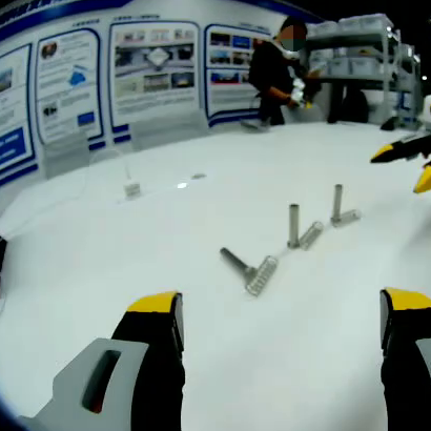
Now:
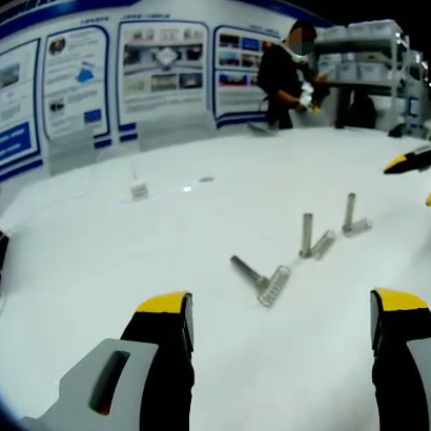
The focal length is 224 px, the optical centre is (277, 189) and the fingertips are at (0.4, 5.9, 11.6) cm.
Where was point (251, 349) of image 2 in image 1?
[241, 338]
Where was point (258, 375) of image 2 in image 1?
[247, 365]
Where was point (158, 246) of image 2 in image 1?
[151, 243]
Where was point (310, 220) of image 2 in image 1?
[297, 211]
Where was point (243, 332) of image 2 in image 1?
[232, 322]
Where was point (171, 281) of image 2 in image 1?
[163, 276]
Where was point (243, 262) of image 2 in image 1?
[232, 254]
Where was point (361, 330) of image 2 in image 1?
[362, 326]
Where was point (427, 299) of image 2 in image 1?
out of view
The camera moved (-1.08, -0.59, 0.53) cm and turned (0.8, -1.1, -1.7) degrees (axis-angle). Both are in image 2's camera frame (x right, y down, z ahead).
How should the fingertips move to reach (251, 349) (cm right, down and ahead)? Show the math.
In image 1: (241, 338)
Lens distortion: too large to triangulate
Depth ≈ 15.0 cm
Right of the camera ≈ -2.1 cm
Down from the camera ≈ 13.3 cm
From the fingertips = (right, down, depth) - fingertips = (-2.1, 13.3, 15.0) - (0.4, 5.9, 11.6) = (-2.5, 7.4, 3.4) cm
Between the fingers? no
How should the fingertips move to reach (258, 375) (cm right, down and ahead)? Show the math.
In image 1: (247, 365)
Lens distortion: too large to triangulate
Depth ≈ 12.7 cm
Right of the camera ≈ -1.5 cm
Down from the camera ≈ 14.3 cm
From the fingertips = (right, down, depth) - fingertips = (-1.5, 14.3, 12.7) - (0.4, 5.9, 11.6) = (-1.9, 8.4, 1.1) cm
Between the fingers? no
